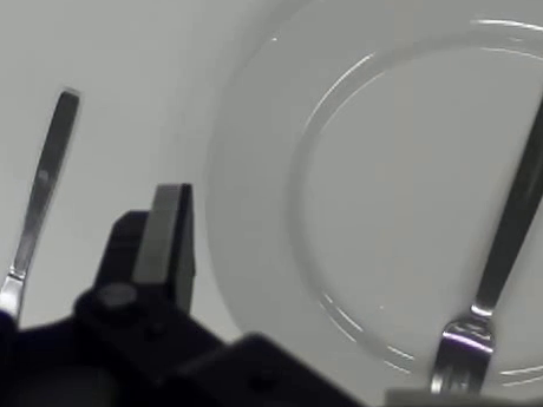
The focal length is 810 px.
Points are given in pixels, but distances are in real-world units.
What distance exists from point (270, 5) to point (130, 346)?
0.291 m

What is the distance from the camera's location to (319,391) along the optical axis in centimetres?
9.2

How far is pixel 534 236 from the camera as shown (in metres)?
0.387

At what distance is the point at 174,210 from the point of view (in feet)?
0.476

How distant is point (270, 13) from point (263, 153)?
70 mm

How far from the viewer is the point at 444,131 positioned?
375 mm

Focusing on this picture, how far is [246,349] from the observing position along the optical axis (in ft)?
0.325

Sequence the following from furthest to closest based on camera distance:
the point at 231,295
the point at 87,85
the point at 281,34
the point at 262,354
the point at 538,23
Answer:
the point at 231,295
the point at 87,85
the point at 281,34
the point at 538,23
the point at 262,354

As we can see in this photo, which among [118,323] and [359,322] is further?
[359,322]

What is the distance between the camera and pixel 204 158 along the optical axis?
409mm

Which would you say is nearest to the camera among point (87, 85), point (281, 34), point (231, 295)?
point (281, 34)

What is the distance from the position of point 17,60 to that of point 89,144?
5.7 cm

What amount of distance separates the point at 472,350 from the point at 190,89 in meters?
0.188

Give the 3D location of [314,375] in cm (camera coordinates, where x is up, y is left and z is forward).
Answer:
(-1.9, -0.5, 9.4)

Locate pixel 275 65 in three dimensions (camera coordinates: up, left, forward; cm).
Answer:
(6.7, -0.2, 38.4)

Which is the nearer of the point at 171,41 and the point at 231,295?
the point at 171,41

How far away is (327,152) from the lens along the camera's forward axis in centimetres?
39.0

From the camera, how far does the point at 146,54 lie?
394mm

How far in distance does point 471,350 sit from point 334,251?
3.18 inches

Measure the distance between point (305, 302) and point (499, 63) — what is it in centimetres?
15.7

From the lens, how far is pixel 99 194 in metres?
0.428

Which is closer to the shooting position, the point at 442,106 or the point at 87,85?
the point at 442,106

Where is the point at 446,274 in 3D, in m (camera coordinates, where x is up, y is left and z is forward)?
(-0.034, -0.085, 0.401)
